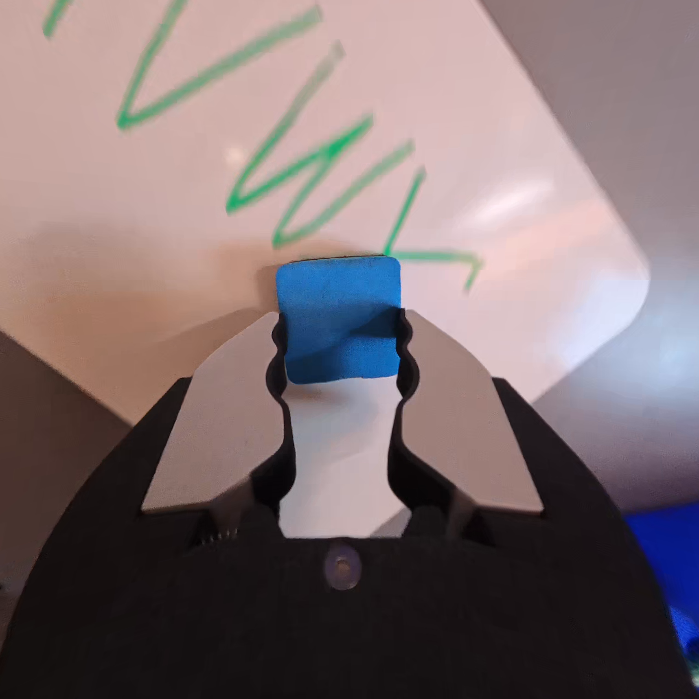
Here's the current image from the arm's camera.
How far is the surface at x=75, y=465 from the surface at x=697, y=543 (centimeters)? 32.5 cm
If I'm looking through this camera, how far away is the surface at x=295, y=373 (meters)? 0.135 m
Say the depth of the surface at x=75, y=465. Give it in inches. 6.6 in
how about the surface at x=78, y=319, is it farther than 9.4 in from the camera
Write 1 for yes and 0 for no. 0
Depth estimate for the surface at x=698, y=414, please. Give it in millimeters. 190 mm
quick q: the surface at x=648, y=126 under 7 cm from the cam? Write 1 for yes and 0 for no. 0
